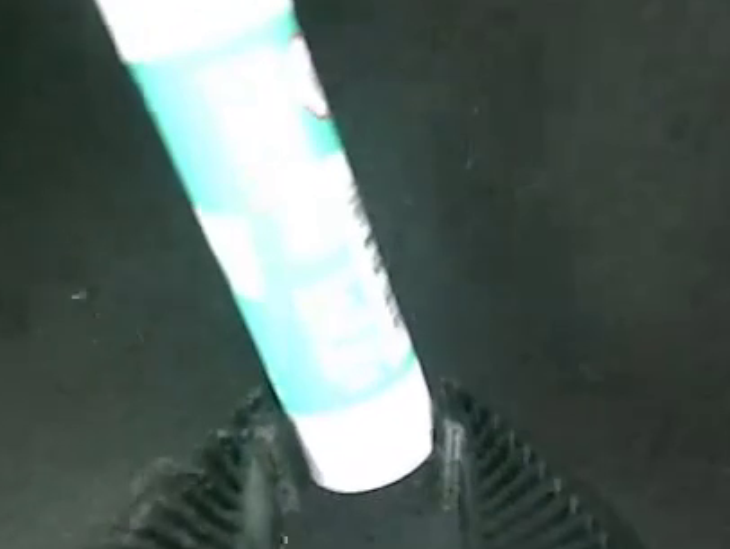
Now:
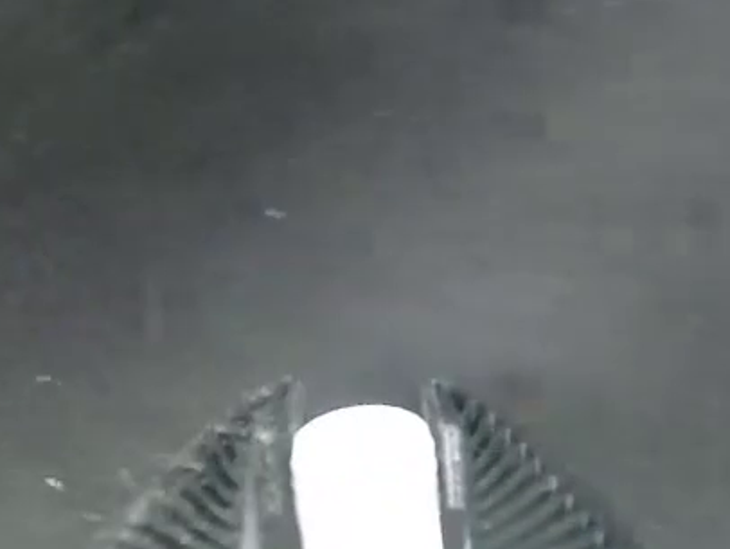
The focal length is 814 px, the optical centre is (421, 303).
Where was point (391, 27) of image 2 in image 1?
out of view
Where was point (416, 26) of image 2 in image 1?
out of view
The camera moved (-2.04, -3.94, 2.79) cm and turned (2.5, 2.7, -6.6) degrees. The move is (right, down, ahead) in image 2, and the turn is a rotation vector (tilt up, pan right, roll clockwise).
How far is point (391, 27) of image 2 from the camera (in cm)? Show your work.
Match in image 1: out of view, so can't triangulate
Depth by eye: about 14.2 cm
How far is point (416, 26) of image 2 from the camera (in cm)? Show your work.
Match in image 1: out of view, so can't triangulate
Depth by eye: about 14.3 cm
